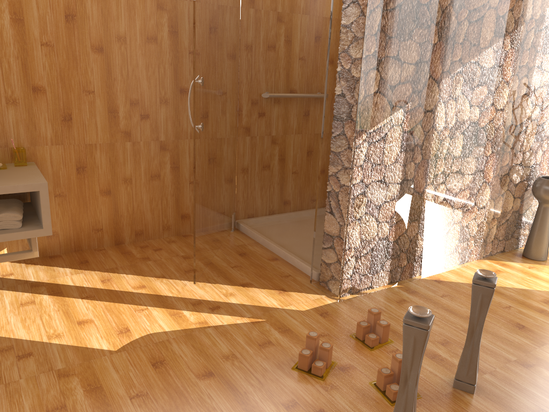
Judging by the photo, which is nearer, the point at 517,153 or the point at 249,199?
the point at 517,153

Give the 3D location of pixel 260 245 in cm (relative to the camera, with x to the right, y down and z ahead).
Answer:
(-9, 26, 315)

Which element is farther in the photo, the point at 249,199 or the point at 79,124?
the point at 249,199

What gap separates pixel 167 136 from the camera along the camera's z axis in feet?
9.91

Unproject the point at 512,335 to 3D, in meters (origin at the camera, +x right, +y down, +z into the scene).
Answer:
(1.11, 0.60, 2.22)

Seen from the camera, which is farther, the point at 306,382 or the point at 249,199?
the point at 249,199

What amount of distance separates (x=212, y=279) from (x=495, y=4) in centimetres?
209

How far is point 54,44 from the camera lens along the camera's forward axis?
2.55 metres

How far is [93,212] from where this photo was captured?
2.90 meters

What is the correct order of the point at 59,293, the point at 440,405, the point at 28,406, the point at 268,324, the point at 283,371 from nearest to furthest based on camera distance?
the point at 28,406, the point at 440,405, the point at 283,371, the point at 268,324, the point at 59,293

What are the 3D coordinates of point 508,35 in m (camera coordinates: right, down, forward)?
(1.28, -0.93, 2.60)

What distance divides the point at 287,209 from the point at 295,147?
0.48m

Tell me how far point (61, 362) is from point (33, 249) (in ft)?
2.30

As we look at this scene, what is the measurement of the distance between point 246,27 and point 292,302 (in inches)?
71.3

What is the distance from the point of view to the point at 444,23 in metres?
2.31

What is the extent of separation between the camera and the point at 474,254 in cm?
300

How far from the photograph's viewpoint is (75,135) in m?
2.73

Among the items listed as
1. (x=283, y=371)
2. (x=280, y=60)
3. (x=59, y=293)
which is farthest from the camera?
(x=280, y=60)

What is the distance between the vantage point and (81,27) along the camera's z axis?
259 cm

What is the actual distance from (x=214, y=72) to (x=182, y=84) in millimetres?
529

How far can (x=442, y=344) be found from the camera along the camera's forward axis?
2120mm

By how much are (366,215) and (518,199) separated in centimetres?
134

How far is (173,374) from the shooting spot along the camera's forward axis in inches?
71.9
